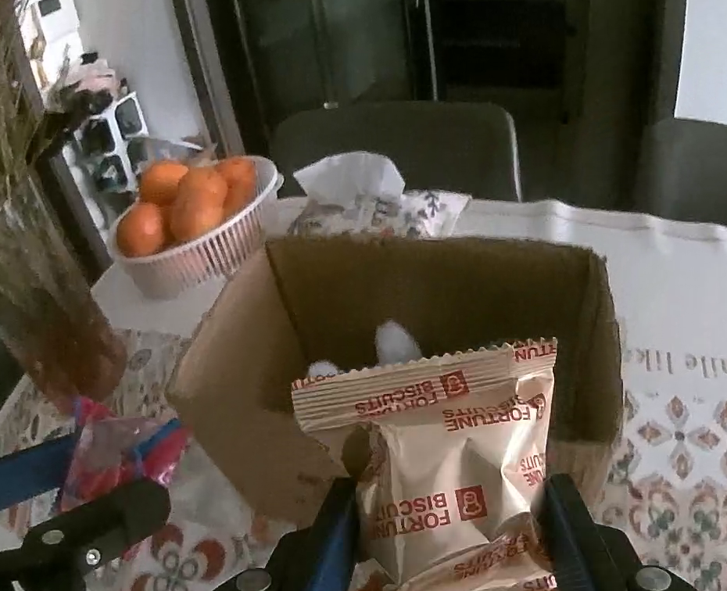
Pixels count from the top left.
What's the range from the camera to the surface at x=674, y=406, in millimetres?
approx. 333 mm

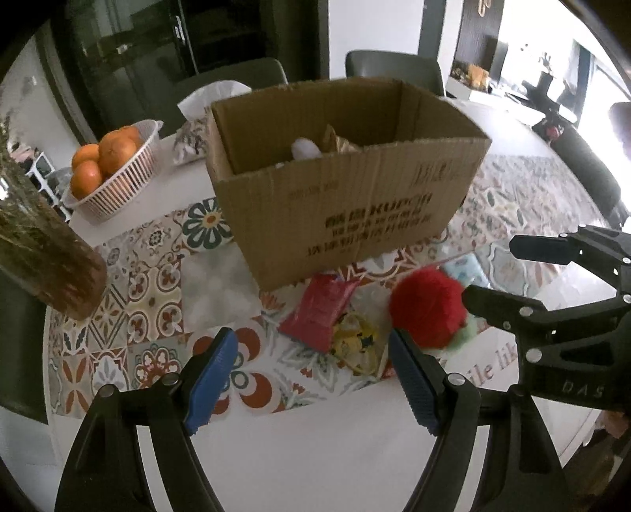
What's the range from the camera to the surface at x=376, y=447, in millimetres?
approx. 177 mm

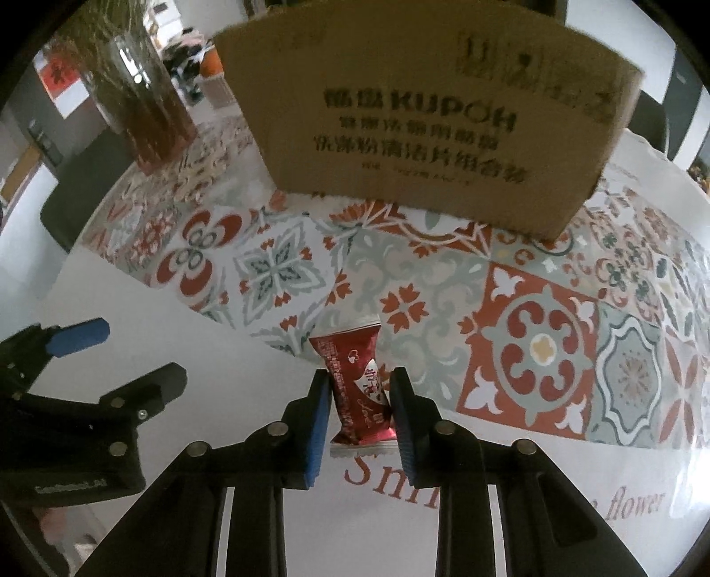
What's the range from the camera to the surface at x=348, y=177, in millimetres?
approx. 181 mm

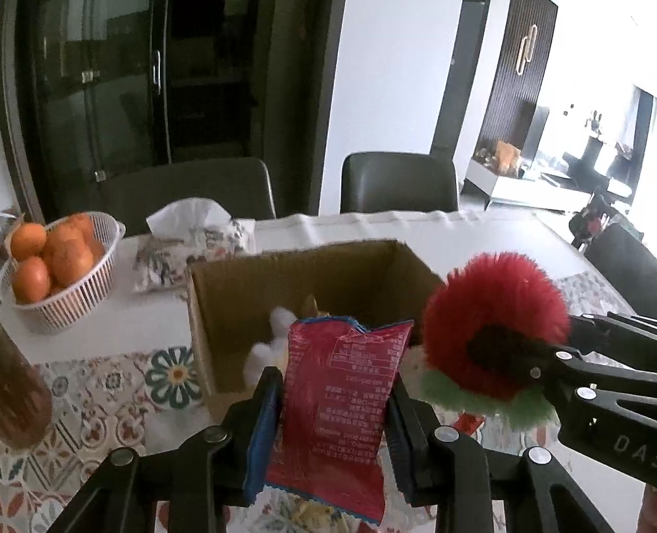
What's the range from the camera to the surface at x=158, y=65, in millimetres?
approx. 1014 mm

